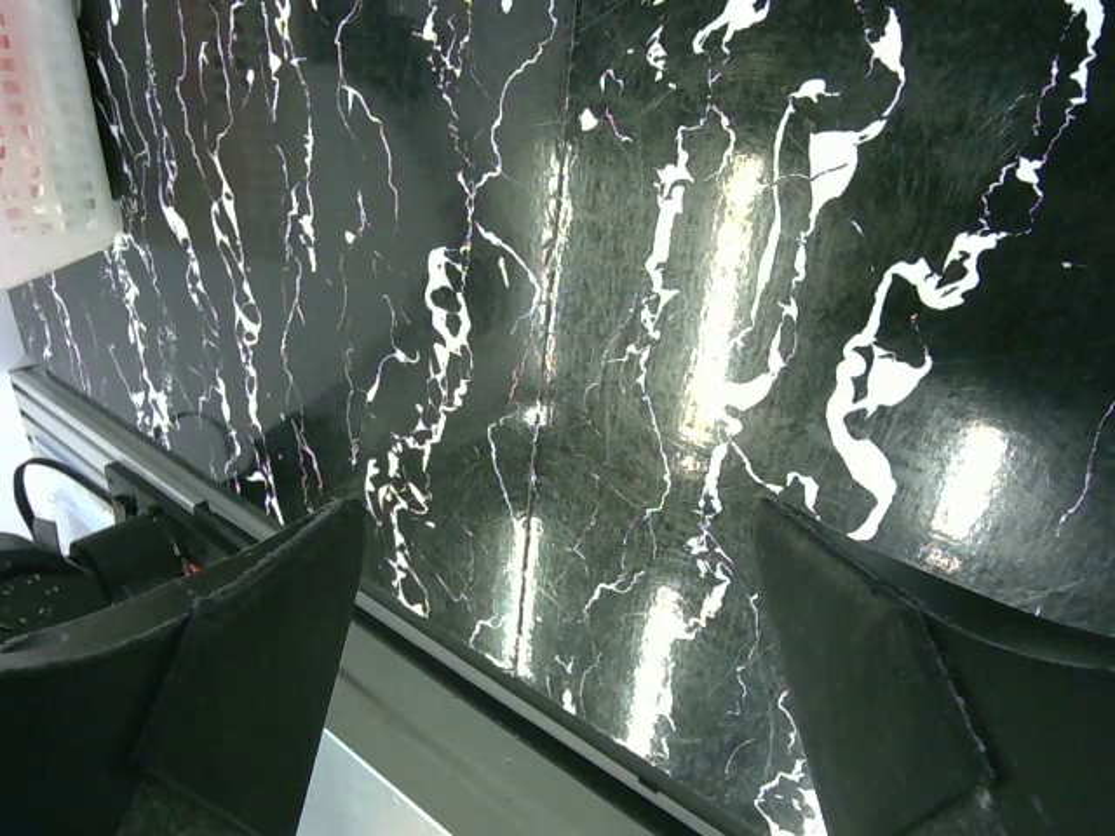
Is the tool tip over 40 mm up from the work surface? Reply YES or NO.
YES

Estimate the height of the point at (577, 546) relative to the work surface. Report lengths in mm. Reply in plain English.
Relative to the work surface, the height of the point at (577, 546) is 0 mm.

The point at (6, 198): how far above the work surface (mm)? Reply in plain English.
Relative to the work surface, the height of the point at (6, 198) is 62 mm.

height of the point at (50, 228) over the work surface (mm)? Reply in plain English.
The point at (50, 228) is 45 mm above the work surface.

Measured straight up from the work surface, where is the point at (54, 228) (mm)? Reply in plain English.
Relative to the work surface, the height of the point at (54, 228) is 43 mm.

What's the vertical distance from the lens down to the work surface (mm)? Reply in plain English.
The camera is 202 mm above the work surface.

